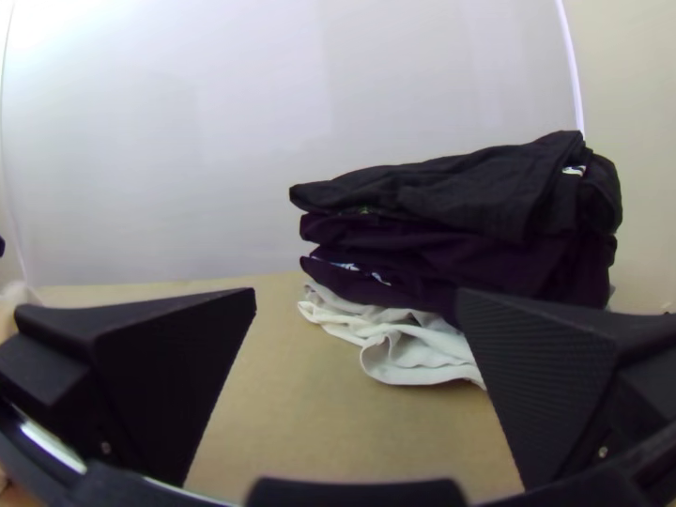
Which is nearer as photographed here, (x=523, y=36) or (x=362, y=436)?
(x=362, y=436)

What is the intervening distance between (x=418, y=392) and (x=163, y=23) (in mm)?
871

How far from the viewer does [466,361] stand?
236mm

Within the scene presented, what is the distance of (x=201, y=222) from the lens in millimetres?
699

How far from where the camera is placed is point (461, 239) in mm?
226

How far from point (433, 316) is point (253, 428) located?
0.617 ft

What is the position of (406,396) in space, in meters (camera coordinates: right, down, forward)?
(0.056, 0.125, 0.255)

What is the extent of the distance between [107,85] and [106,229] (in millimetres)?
385

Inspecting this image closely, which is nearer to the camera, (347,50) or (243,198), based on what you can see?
(347,50)

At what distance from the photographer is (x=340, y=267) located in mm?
359

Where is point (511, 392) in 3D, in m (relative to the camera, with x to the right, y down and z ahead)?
(0.044, 0.038, 0.070)

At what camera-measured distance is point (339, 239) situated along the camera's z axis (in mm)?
338

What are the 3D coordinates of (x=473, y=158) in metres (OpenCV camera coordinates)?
(0.132, -0.091, 0.285)

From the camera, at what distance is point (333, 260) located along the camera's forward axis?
0.368 metres

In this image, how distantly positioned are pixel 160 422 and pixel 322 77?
0.658 meters

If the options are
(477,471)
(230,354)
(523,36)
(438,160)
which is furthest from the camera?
(523,36)

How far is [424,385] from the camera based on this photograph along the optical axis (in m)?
0.264

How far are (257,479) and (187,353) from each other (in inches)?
7.39

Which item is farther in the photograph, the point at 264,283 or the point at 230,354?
the point at 264,283

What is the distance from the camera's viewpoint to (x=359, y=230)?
0.321 metres

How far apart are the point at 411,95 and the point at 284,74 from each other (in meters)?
0.267

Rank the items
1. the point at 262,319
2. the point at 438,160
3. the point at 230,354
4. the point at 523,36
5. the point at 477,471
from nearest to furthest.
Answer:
the point at 230,354
the point at 477,471
the point at 438,160
the point at 262,319
the point at 523,36

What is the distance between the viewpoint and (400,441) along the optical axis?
0.210m
